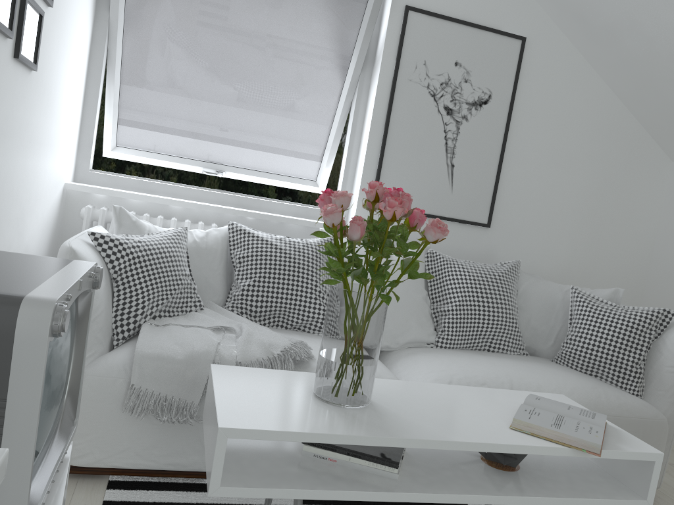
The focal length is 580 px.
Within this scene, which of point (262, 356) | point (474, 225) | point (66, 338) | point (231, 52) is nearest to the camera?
point (66, 338)

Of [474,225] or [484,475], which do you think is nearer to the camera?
[484,475]

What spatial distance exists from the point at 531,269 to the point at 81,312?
111 inches

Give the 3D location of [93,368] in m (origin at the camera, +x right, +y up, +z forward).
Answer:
(-0.79, -0.38, 1.89)

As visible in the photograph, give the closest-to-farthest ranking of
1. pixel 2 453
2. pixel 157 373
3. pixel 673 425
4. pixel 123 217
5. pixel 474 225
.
1. pixel 2 453
2. pixel 157 373
3. pixel 123 217
4. pixel 673 425
5. pixel 474 225

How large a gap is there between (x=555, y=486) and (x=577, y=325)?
1285mm

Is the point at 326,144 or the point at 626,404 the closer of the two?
the point at 626,404

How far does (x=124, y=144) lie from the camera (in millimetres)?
3283

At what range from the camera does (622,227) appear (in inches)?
140

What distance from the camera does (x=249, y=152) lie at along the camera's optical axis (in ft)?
11.2

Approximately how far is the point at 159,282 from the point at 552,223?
2.32m

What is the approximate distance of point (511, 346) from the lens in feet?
9.07

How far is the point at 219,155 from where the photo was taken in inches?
134

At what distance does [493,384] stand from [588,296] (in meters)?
0.80

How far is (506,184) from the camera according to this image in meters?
3.33

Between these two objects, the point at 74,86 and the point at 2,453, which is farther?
the point at 74,86

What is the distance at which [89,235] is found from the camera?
2.10 m

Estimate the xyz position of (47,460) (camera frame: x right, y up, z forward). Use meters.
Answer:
(-0.50, -0.36, 1.01)

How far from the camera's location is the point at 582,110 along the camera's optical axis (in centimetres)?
339

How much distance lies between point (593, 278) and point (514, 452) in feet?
7.83

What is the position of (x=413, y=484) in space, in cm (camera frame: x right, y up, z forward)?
(19, -58, 146)

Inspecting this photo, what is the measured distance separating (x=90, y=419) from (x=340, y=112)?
83.3 inches

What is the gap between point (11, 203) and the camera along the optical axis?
191cm
